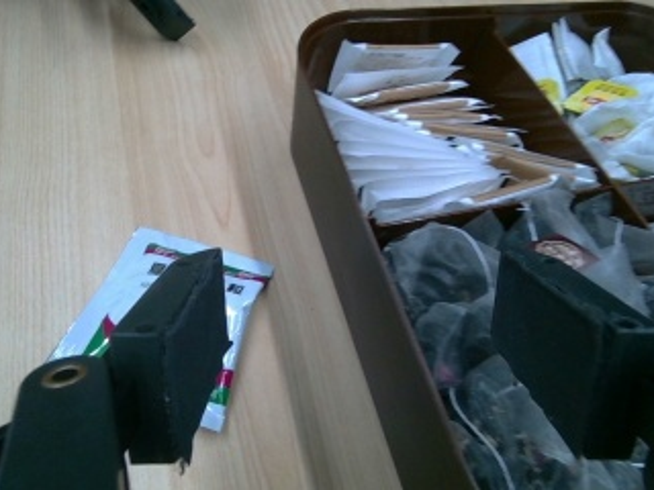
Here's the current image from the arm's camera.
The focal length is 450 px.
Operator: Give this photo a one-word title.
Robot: Teatime
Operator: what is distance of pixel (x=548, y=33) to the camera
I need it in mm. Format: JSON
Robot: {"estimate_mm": 267}
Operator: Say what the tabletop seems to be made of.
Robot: The tabletop seems to be made of light-colored wood or a wood-look laminate.
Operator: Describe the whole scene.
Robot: A dark brown divided box holding tea bags and paper packets sits on a light wood-grain table. A shiny white packet with red and green markings lies on the table to the left of the box. Black gripper fingers reach into view from the lower left and right.
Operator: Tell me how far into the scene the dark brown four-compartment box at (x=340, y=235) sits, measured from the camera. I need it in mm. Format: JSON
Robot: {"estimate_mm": 188}
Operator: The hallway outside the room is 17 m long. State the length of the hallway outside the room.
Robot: The hallway outside the room is 17 m long.
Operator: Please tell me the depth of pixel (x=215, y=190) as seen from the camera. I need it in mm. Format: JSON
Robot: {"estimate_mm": 232}
